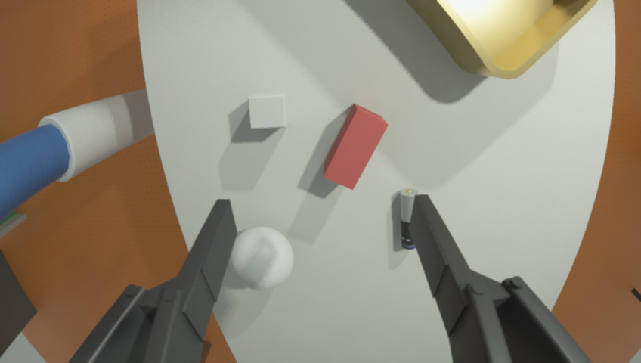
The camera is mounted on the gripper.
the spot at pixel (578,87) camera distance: 9.4 in
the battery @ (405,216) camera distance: 11.4 in
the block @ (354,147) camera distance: 9.5 in
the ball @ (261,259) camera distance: 10.3 in
